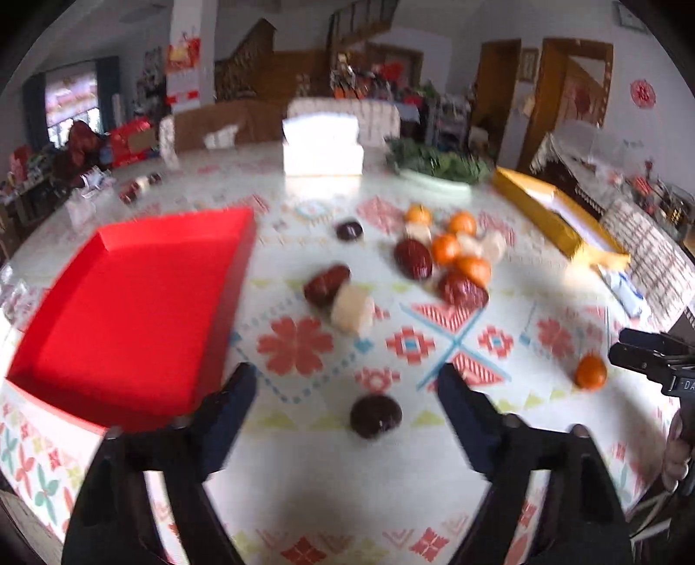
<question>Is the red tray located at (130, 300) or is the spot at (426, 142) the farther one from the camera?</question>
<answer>The spot at (426, 142).</answer>
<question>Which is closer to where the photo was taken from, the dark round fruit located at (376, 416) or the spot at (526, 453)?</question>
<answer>The spot at (526, 453).</answer>
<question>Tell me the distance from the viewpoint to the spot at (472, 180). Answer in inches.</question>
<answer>16.0 inches.</answer>
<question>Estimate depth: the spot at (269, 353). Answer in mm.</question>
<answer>178 millimeters.</answer>
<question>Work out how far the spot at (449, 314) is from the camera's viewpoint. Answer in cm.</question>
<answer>21.8 centimeters.</answer>
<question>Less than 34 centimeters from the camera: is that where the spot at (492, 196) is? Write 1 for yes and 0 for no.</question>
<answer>0</answer>
